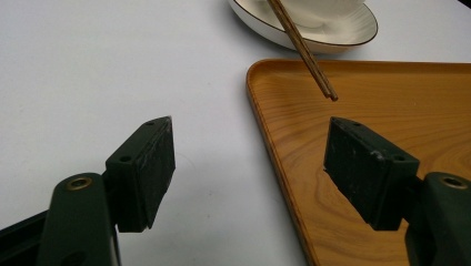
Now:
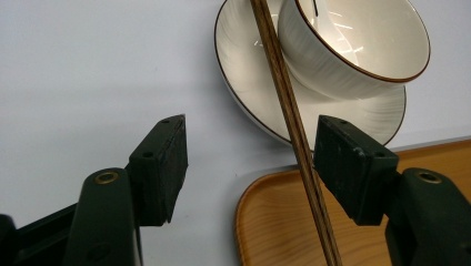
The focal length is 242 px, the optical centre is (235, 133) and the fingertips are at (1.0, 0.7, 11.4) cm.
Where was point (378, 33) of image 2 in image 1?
out of view
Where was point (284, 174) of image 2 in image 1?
[285, 61]
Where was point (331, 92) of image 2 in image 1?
[320, 13]
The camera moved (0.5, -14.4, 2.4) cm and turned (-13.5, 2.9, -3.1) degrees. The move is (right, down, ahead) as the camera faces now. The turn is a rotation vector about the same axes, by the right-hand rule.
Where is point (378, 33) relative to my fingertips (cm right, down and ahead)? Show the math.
Match in image 1: out of view, so can't triangulate
Depth by eye ≈ 20.2 cm
Right of the camera = (x - centre x) * depth / focal length = (378 - 235) * 20.2 / 242 = 11.9 cm
Down from the camera = (y - centre y) * depth / focal length = (33 - 133) * 20.2 / 242 = -8.3 cm
From the fingertips = (right, down, depth) - fingertips = (11.9, -8.3, 20.2) - (1.0, 0.7, 11.4) = (10.9, -9.0, 8.8) cm
Between the fingers? no
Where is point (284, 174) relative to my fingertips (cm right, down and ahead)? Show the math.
Match in image 1: (285, 61)
Lens distortion: small
With the camera's turn undone = (285, 61) rotated by (13.5, -2.9, 3.1) degrees = (283, -3)
Parallax in y = -3 - 174 = -177 px
Pixels from centre = -3 - 133 = -136 px
Depth = (focal length * move down - pixels from centre * move ahead) / parallax = (242 * (-14.4) - (-136) * 2.4) / (-177) = (-3484.8 - (-326.4)) / (-177) = -3158.4 / (-177) = 17.8 cm
Right of the camera = (x - centre x) * depth / focal length = (284 - 235) * 17.8 / 242 = 3.6 cm
Down from the camera = (y - centre y) * depth / focal length = (174 - 133) * 17.8 / 242 = 3.0 cm
From the fingertips = (right, down, depth) - fingertips = (3.6, 3.0, 17.8) - (1.0, 0.7, 11.4) = (2.6, 2.3, 6.4) cm
Between the fingers? no
